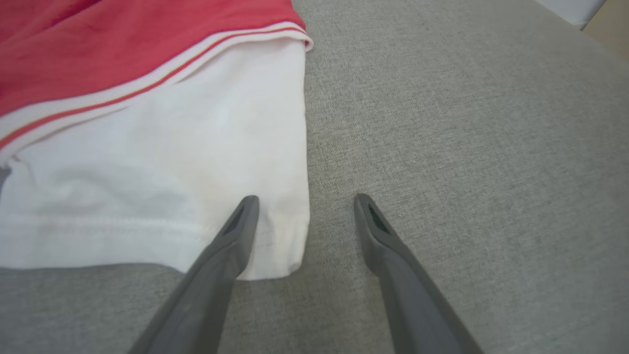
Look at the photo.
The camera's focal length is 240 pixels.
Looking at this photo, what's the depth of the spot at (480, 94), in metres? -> ~0.126 metres
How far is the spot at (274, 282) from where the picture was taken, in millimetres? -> ~92 millimetres
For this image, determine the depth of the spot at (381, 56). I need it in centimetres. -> ~13.7 centimetres
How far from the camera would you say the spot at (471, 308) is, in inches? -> ~3.6 inches
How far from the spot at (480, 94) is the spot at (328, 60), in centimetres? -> ~8.4 centimetres
